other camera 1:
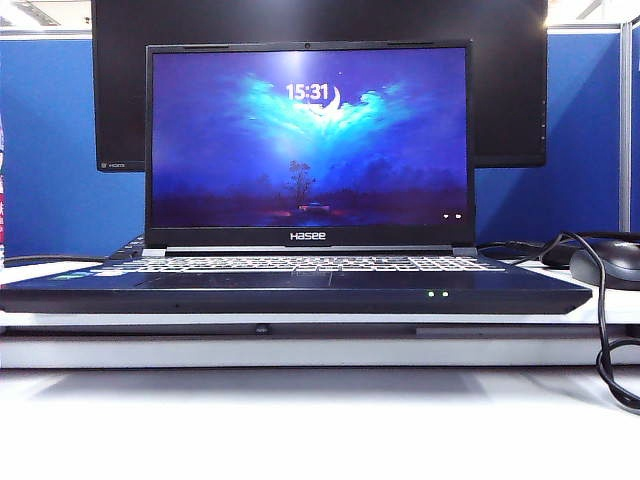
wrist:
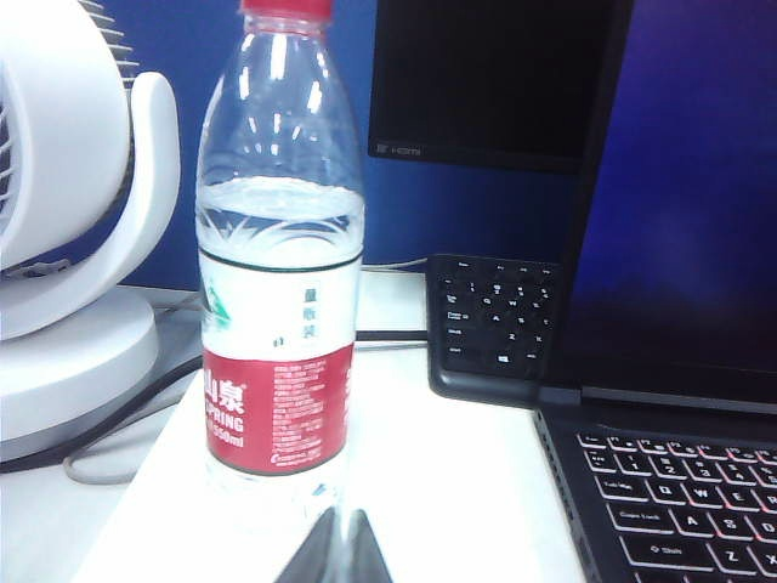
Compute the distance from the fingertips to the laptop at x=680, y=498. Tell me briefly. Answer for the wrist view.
The laptop at x=680, y=498 lies roughly 232 mm from the fingertips.
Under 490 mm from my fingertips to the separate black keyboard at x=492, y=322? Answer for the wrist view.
Yes
